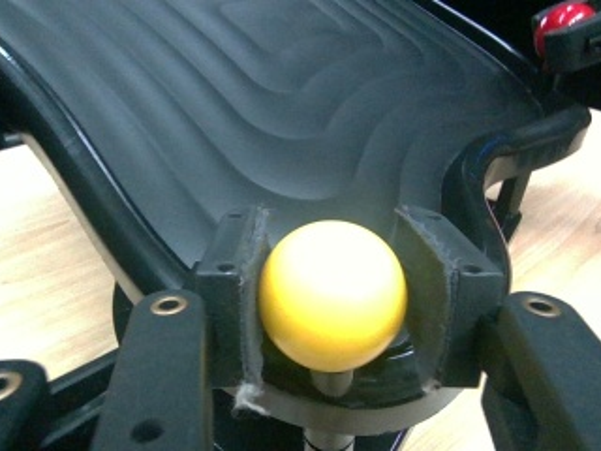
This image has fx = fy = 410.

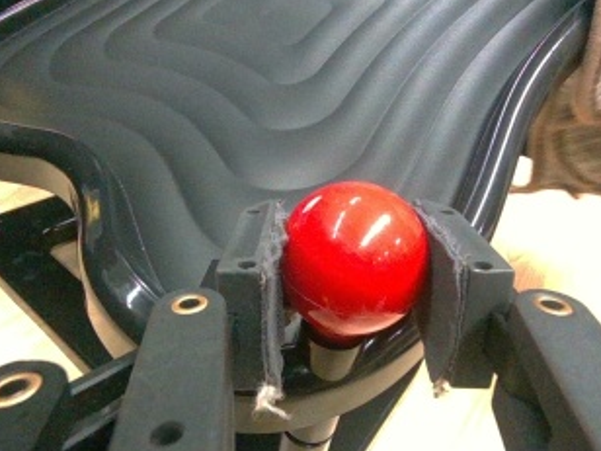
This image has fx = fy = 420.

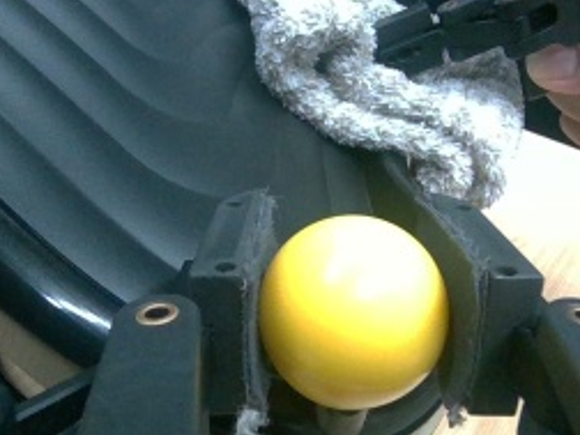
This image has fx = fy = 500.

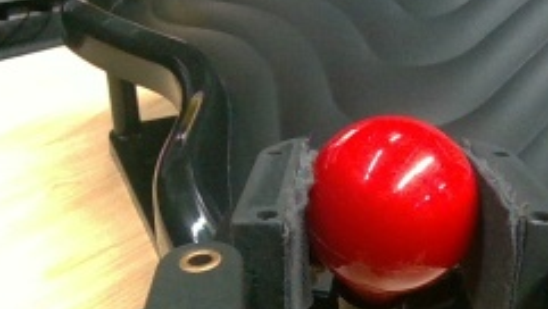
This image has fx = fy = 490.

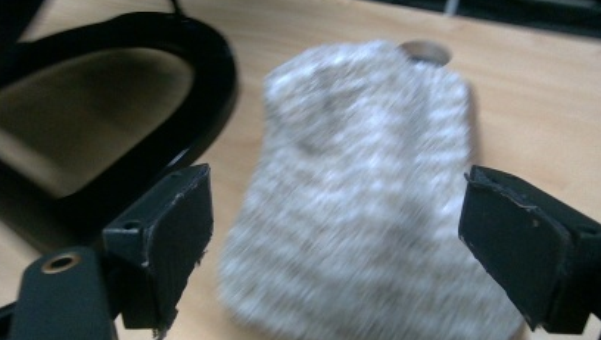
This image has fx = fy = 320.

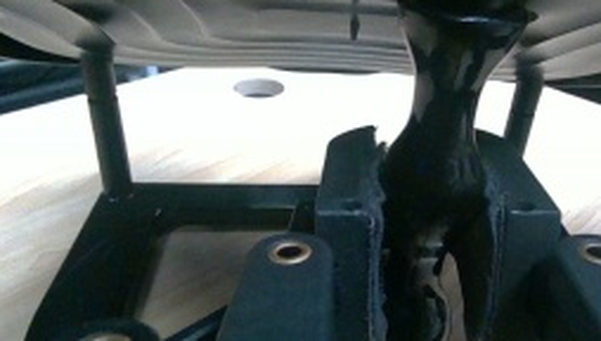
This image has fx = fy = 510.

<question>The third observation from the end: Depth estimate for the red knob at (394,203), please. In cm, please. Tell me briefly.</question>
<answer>Maybe 8.1 cm.</answer>
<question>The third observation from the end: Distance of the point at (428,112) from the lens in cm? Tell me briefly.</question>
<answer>16.4 cm from the camera.</answer>
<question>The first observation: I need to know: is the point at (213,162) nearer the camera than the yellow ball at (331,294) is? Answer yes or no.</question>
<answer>No</answer>
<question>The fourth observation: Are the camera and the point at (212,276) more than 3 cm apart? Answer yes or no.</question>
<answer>Yes</answer>
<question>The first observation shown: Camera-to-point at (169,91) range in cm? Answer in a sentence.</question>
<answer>It's about 16.6 cm away.</answer>
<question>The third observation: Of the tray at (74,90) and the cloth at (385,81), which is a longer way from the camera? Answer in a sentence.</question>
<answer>The cloth is more distant.</answer>
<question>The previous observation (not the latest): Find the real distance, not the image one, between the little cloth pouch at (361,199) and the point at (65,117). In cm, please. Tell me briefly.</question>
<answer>roughly 26.0 cm</answer>
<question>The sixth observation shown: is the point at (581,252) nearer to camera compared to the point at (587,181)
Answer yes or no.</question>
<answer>Yes</answer>
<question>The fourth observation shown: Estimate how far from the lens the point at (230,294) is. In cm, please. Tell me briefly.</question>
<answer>Somewhere near 6.7 cm.</answer>
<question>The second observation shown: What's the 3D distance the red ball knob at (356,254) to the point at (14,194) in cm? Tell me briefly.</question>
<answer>Around 33.7 cm, point to point.</answer>
